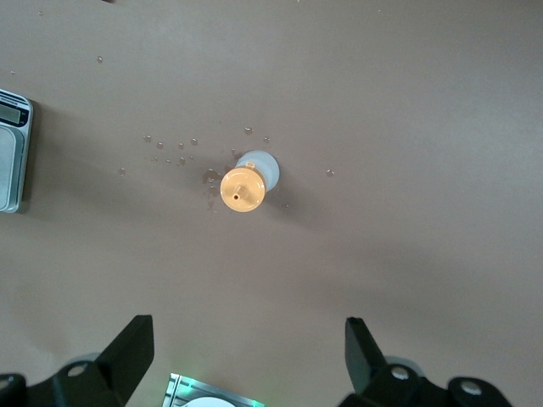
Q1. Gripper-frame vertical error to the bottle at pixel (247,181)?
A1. 6.1 centimeters up

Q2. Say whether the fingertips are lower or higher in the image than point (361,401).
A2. Higher

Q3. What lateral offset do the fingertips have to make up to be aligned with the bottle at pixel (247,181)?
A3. 1.7 centimeters to the left

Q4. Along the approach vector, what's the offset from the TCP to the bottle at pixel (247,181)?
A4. Approximately 22.5 centimeters

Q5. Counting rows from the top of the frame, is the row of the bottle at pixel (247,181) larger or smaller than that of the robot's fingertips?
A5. Smaller

